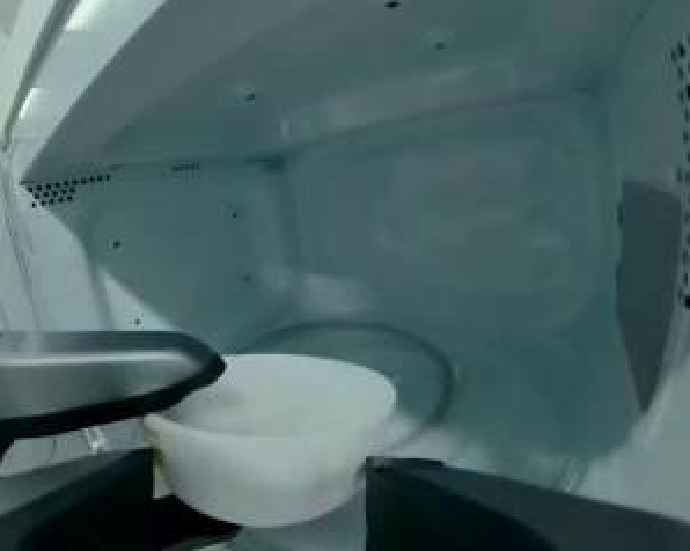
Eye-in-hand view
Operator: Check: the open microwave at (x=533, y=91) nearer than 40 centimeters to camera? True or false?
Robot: true
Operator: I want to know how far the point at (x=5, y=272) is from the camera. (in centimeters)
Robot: about 14.4 centimeters
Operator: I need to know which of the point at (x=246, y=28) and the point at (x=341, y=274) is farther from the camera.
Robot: the point at (x=341, y=274)
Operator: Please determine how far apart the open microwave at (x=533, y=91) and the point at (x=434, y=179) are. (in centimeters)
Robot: about 10.2 centimeters
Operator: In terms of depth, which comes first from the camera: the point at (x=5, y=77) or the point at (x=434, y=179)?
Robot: the point at (x=434, y=179)
